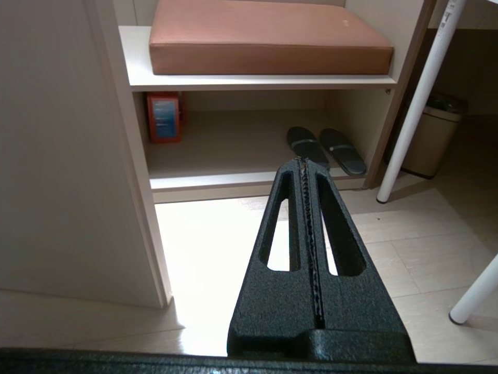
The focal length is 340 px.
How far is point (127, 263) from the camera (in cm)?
73.5
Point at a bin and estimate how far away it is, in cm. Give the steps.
Position in the image: (444, 110)
Opposite edges: (416, 175), (450, 96)
Apparent size = √((450 - 416)² + (175 - 96)²) = 86 px
True size ≈ 32.2 cm
Distance from the camera = focal length × true size / apparent size = 340 × 32.2 / 86 = 127.3 cm
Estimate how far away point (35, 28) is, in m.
0.43
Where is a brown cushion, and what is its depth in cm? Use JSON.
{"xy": [216, 37], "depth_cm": 90.3}
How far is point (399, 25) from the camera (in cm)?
97.0
